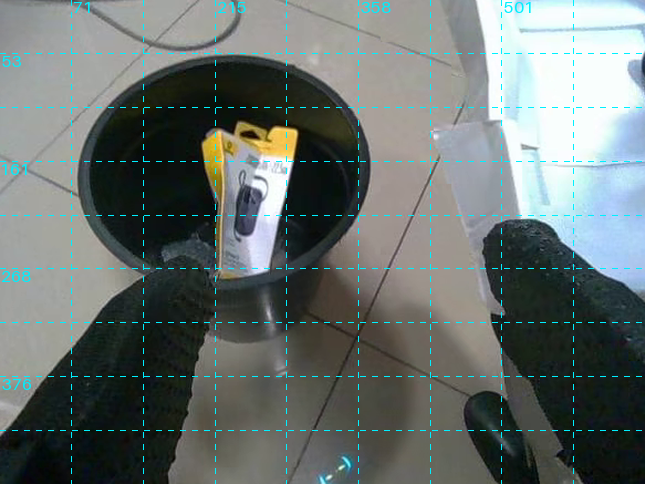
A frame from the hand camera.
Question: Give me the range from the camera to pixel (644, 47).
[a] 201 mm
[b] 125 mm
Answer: a

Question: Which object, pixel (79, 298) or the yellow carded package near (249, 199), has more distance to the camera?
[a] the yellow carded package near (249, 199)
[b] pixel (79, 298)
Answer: b

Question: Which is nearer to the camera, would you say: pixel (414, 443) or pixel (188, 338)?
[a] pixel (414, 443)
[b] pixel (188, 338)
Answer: b

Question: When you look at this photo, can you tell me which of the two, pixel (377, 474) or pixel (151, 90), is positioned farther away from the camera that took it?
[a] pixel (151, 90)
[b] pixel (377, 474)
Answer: b

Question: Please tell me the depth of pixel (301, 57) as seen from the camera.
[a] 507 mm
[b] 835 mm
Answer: b

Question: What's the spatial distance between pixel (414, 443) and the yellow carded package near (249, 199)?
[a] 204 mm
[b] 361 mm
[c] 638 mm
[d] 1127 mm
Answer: b

